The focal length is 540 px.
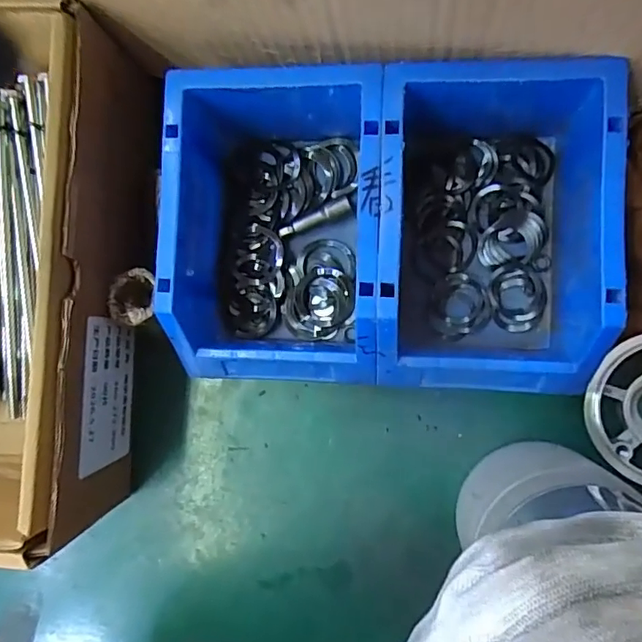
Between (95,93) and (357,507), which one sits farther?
(357,507)

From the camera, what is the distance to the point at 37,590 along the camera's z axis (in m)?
0.336

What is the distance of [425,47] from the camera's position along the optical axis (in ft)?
0.847

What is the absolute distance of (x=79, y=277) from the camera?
25.9 centimetres

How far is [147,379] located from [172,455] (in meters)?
0.050

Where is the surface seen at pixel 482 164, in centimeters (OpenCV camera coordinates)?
(9.2, -8.9, 30.5)

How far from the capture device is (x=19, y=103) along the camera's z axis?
0.304 metres

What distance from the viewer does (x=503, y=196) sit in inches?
11.99

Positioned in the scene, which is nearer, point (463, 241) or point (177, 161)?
point (177, 161)

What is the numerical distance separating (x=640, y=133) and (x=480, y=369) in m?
0.148

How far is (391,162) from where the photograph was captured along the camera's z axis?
0.251 metres

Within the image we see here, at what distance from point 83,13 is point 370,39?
136mm

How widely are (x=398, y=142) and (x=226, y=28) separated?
0.102 meters

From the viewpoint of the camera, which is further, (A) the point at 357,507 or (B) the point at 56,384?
(A) the point at 357,507

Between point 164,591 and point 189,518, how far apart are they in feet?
0.164

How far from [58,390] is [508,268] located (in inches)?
9.56

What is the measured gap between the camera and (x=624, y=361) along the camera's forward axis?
284 mm

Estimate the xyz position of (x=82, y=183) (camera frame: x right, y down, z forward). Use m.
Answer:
(-0.114, -0.065, 0.257)

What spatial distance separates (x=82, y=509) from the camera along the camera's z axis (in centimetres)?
27.6

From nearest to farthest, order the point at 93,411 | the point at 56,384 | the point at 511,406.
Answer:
the point at 56,384 < the point at 93,411 < the point at 511,406

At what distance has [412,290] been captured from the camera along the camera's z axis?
317 mm

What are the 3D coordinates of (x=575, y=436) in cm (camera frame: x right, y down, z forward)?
(13.8, 6.3, 29.3)

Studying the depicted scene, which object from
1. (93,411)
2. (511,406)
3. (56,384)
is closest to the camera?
(56,384)
